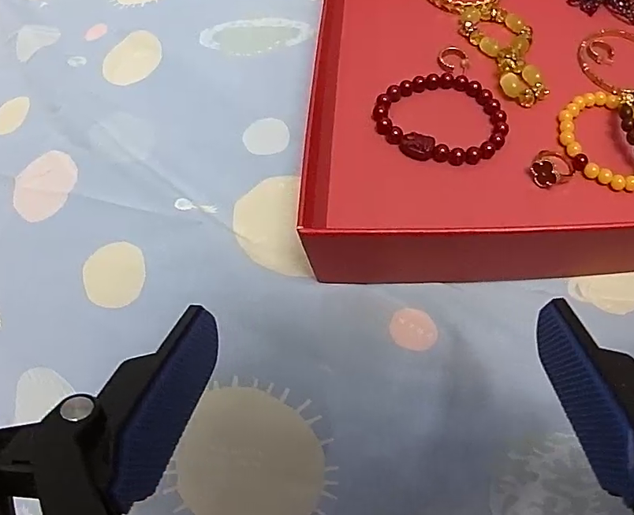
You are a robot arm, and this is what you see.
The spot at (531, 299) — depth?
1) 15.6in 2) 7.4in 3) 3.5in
2)

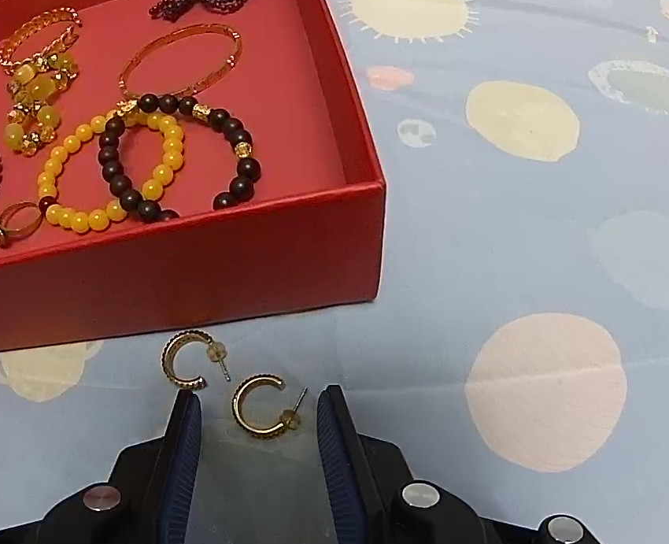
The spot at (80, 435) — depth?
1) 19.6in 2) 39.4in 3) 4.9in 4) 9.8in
3)

